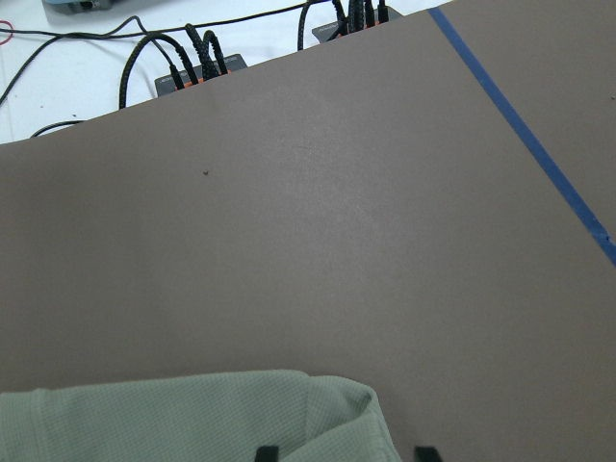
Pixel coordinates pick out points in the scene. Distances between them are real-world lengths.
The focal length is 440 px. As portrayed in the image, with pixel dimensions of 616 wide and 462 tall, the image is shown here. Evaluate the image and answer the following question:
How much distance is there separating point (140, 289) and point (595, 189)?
29.6cm

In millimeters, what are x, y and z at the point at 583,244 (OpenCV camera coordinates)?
(169, 9, 273)

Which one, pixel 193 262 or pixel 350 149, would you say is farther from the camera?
pixel 350 149

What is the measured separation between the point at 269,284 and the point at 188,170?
0.336ft

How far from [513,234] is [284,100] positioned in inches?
7.23

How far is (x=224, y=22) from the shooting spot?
1.668ft

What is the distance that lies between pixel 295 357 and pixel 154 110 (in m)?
0.209

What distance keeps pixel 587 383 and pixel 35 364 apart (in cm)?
30.6

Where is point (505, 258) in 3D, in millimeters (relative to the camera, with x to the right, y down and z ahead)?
(120, 18, 271)

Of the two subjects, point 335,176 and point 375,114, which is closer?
point 335,176

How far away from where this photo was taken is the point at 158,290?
269 mm

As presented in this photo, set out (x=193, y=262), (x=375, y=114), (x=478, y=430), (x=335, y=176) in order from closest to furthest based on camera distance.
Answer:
(x=478, y=430) → (x=193, y=262) → (x=335, y=176) → (x=375, y=114)

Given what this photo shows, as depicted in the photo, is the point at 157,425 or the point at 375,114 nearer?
the point at 157,425

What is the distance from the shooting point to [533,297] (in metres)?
0.260

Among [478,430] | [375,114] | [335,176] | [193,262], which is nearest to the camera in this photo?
[478,430]

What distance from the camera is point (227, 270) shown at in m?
0.272

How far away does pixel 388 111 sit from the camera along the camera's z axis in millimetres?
323

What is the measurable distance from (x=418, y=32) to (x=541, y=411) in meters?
0.284

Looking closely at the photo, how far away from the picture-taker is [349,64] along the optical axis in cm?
34.3

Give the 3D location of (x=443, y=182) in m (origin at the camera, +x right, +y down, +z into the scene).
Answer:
(0.089, -0.031, 0.296)

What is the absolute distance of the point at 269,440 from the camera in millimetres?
229

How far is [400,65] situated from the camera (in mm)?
341

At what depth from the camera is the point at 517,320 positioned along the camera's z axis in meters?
0.255
